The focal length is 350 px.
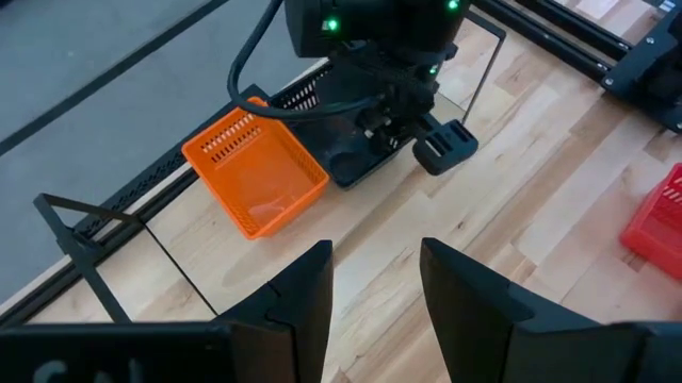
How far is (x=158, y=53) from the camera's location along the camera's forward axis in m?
1.716

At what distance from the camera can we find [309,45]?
0.785 ft

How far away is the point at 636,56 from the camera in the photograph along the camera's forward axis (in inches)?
20.20

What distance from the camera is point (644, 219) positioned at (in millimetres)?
401

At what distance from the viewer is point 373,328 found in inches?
16.52

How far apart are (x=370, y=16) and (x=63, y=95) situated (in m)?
2.026

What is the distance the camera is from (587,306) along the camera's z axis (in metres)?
0.412

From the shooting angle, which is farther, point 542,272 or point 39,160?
point 39,160

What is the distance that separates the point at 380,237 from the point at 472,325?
1.278 ft

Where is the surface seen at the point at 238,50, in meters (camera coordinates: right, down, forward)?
(-0.520, -0.710, 1.681)

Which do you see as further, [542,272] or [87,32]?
[87,32]

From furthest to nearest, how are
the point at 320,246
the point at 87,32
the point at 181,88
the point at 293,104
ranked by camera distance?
the point at 87,32
the point at 181,88
the point at 293,104
the point at 320,246

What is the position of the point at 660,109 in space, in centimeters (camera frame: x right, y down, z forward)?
(44.6, -12.2, 48.2)

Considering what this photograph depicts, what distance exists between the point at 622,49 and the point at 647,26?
3.34 inches

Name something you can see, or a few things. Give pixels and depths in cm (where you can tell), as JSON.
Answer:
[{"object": "black basket", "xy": [352, 165], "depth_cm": 48.0}, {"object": "shelf", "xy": [94, 282]}, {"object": "orange basket", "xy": [257, 169], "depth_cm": 47.4}]

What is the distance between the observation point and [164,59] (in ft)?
5.578

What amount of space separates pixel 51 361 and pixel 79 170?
1.855 m

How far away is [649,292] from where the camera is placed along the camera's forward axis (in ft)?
1.355
